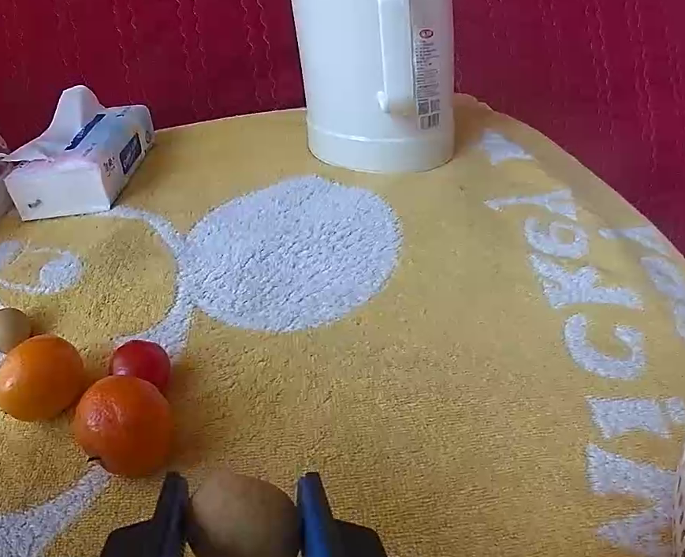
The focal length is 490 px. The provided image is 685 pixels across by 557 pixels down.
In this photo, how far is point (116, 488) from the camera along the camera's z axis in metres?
0.162

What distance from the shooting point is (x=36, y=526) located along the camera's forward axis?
0.474 feet

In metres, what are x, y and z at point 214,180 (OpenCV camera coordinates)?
(-0.098, -0.080, 0.372)

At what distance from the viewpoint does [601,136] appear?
2.586ft

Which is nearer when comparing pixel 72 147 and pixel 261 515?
pixel 261 515

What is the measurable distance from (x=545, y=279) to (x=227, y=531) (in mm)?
226

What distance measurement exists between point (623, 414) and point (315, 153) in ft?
0.996

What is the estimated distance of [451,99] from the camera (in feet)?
1.225

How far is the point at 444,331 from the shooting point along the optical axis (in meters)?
0.230

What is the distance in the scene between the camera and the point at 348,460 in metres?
0.175

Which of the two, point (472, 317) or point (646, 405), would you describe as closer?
point (646, 405)

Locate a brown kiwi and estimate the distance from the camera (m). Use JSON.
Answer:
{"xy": [244, 537], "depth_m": 0.096}

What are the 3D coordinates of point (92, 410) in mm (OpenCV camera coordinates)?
(-90, 47, 155)

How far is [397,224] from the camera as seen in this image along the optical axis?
30.0 cm

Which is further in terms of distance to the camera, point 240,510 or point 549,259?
point 549,259

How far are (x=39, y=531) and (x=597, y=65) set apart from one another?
0.987 metres

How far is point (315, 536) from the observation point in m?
0.092

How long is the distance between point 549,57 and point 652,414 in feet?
2.463
